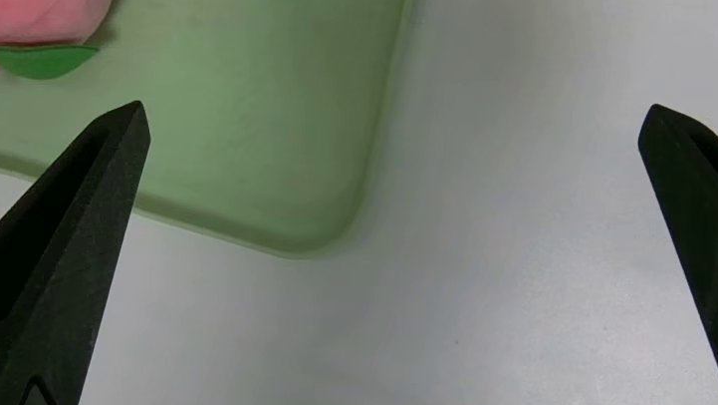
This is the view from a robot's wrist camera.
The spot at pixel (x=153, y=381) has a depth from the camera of 31.8 cm.
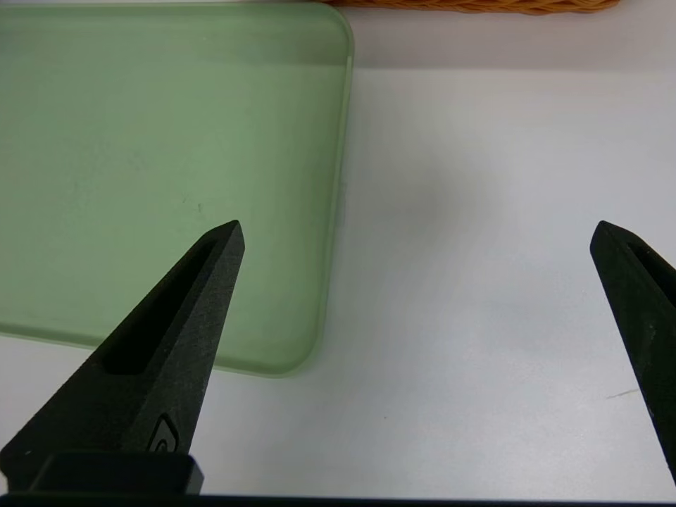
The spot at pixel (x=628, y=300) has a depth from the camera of 9.4 cm.
